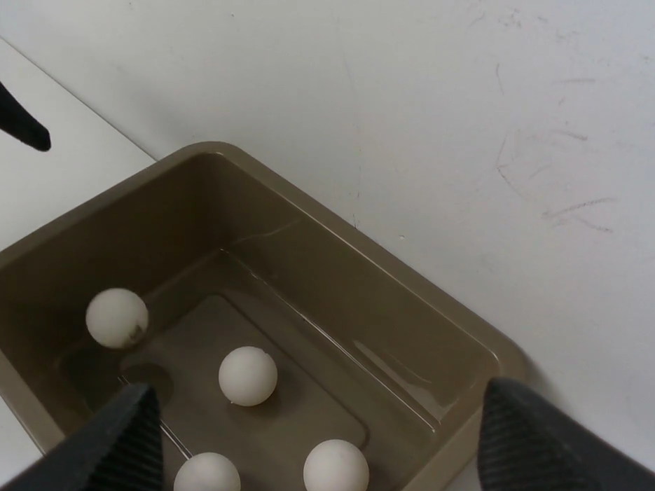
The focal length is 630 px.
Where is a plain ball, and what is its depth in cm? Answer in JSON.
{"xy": [246, 375], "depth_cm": 41.9}
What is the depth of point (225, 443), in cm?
42.9
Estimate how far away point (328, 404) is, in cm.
44.4
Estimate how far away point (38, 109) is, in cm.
67.0
